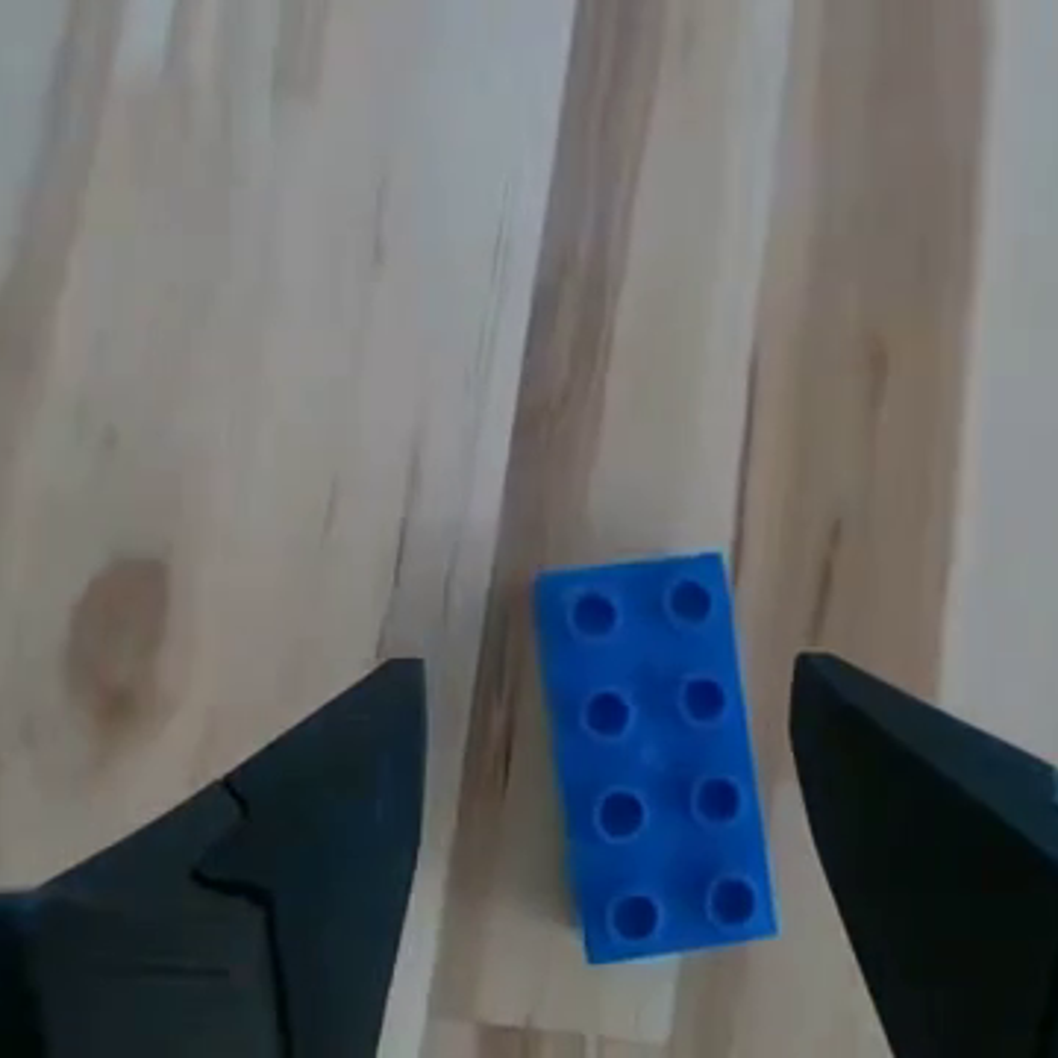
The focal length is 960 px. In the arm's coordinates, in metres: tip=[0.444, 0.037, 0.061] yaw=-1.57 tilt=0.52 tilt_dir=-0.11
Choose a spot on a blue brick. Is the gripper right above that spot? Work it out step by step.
Blue brick: at (656, 756)
Going straight down, the gripper lands at: (572, 687)
Offset right in the picture: about 0.014 m
Offset up in the picture: about -0.011 m
Picture right, in the arm's axes = (cos(yaw), sin(yaw)) = (cos(-1.57), sin(-1.57)) = (0.001, -1.000)
Picture up, in the arm's axes = (-sin(yaw), cos(yaw)) = (1.000, 0.001)
Move = offset right * picture right + offset up * picture up = 0.014 * (0.001, -1.000) + (-0.011) * (1.000, 0.001) = (-0.011, -0.014) m
Target = tip + move = (0.444, 0.037) + (-0.011, -0.014) = (0.433, 0.023) m
Distance to move = sqrt((-0.011)^2 + (-0.014)^2) = 0.018 m
Lined up (within 0.02 m)? 0.018 < 0.02, so yes
